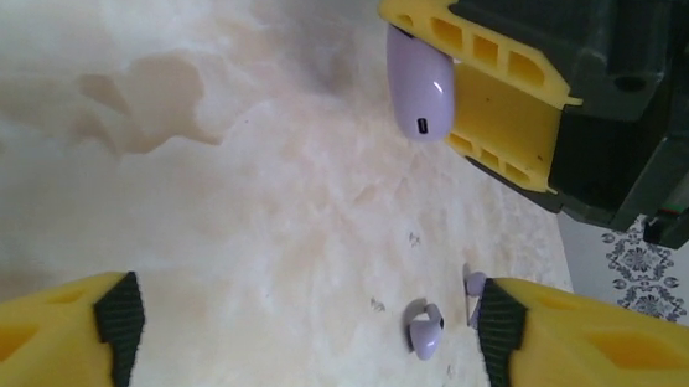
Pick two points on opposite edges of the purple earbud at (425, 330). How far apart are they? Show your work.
Physical span ≈ 1.4 cm
Opposite edges: (414, 319), (438, 342)
Span in the image = √((438 - 414)² + (342 - 319)²) = 33 px
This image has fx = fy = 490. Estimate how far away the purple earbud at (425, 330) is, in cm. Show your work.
Depth = focal length · physical span / span in the image = 490 · 1.4 / 33 = 20.8 cm
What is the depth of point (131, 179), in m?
0.120
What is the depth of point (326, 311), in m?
0.173
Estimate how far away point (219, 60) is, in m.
0.156
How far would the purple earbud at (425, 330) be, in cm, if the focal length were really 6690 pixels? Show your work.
Depth = focal length · physical span / span in the image = 6690 · 1.4 / 33 = 283.8 cm
